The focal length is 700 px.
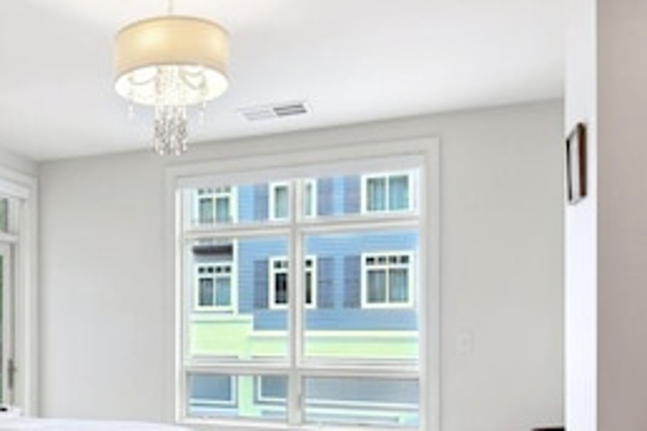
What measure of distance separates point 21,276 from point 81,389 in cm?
97

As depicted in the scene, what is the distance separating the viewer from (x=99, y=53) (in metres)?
3.25

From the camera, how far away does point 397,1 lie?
310 cm

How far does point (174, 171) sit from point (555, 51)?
2.42 metres

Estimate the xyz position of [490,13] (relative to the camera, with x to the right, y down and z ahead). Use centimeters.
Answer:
(62, -79, 333)

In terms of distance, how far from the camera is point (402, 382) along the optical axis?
471cm

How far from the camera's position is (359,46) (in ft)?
11.6

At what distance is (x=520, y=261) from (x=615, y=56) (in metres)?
2.13

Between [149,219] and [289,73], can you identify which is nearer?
[289,73]

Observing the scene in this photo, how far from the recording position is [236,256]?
16.5 ft

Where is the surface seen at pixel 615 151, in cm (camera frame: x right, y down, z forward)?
(86, -17, 257)

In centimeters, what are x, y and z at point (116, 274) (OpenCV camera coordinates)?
(-151, 42, 499)

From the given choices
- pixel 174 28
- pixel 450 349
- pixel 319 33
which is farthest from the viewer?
pixel 450 349

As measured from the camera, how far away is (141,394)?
15.9 ft

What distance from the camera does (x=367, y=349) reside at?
4.79m

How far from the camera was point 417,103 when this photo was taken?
4512 mm

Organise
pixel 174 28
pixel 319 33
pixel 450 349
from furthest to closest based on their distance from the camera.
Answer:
pixel 450 349, pixel 319 33, pixel 174 28

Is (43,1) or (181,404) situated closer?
(43,1)

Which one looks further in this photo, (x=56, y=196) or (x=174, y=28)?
(x=56, y=196)

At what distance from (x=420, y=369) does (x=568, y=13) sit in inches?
88.5

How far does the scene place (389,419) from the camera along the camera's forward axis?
468 cm

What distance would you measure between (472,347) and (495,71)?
159cm

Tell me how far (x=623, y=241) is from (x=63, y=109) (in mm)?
2922
